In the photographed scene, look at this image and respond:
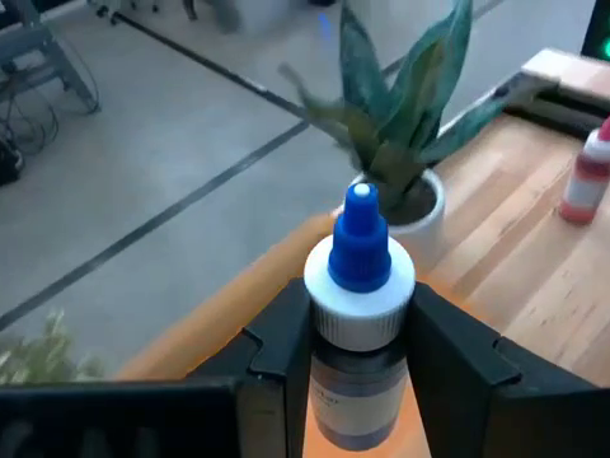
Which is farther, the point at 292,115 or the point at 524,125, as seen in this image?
the point at 292,115

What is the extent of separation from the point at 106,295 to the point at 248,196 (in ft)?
2.168

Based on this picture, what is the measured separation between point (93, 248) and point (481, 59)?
83.22 inches

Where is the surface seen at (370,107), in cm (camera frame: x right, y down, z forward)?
(5.1, -9.4, 31.5)

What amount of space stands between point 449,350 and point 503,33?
2.743 meters

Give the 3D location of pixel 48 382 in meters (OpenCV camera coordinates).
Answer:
(-0.143, 0.086, 0.238)

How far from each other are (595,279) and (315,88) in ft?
6.844

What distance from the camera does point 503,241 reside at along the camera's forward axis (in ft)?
1.364

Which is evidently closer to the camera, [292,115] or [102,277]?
[102,277]

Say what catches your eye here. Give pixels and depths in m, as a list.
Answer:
- pink bottle (590, 168): 0.364 m
- blue-capped bottle (359, 317): 0.090 m

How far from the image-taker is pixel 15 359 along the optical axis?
9.48 inches

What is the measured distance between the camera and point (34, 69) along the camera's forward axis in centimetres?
250.8

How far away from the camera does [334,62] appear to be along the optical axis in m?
2.423

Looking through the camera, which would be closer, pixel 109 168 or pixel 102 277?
pixel 102 277

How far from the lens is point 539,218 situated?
425 mm

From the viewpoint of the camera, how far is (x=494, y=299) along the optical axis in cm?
37.4

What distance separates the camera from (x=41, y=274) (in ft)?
5.587

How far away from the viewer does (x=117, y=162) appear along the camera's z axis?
84.46 inches
